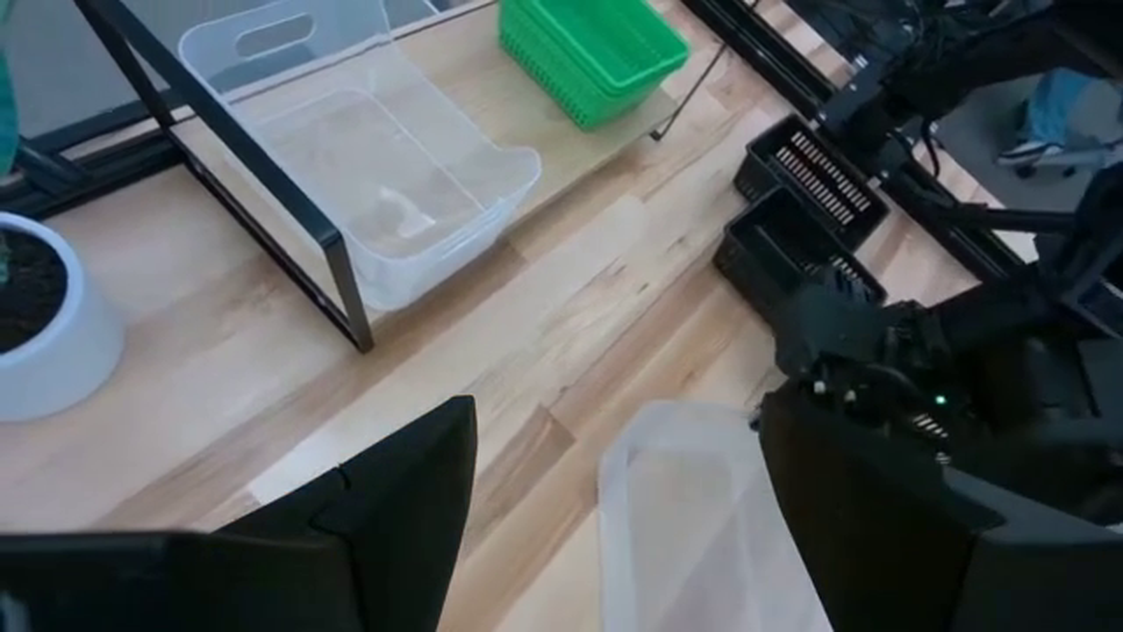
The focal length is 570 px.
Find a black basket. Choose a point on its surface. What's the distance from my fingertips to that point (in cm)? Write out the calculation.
Where the fingertips would meet: at (619, 421), depth ≈ 11.0 cm
Black basket: at (793, 160), depth ≈ 66.4 cm
Ahead = object depth - fingertip depth = 66.4 - 11.0 = 55.4 cm
Right of the fingertips ≈ 25.7 cm
Down from the fingertips ≈ -20.9 cm
Distance = sqrt(ahead^2 + right^2 + down^2) = sqrt(55.4^2 + 25.7^2 + (-20.9)^2) = 64.5 cm
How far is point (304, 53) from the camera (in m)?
0.432
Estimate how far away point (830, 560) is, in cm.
8.3
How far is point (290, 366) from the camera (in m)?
0.390
